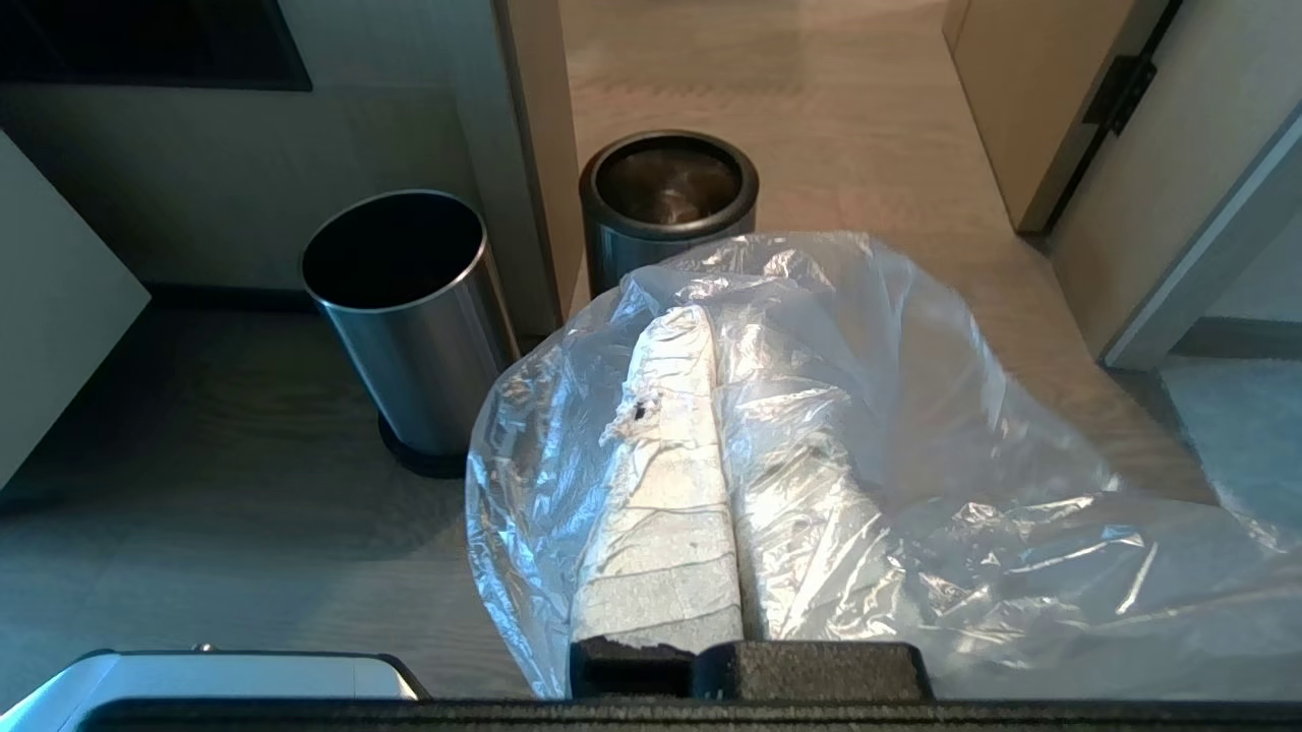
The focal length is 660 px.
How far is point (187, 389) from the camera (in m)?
0.98
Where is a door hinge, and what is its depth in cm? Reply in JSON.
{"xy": [1132, 69], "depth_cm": 91.3}
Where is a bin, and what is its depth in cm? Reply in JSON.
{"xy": [400, 276], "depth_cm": 84.1}
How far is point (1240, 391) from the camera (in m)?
0.92
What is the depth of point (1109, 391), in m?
0.91
